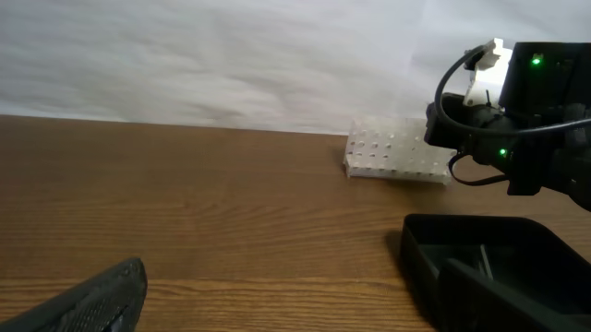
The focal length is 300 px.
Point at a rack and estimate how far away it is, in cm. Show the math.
Pixel: (395, 155)
Opposite edges: (396, 178), (401, 117)
Size in pixels = √((401 − 396)² + (178 − 117)²) = 61 px
Actual size ≈ 10.4 cm
Depth = focal length × actual size ÷ size in pixels = 300 × 10.4 ÷ 61 = 51.1 cm
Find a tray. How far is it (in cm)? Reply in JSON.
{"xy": [480, 254], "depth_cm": 36.2}
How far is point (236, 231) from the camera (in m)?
0.366
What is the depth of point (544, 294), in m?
0.322
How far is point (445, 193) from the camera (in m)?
0.486
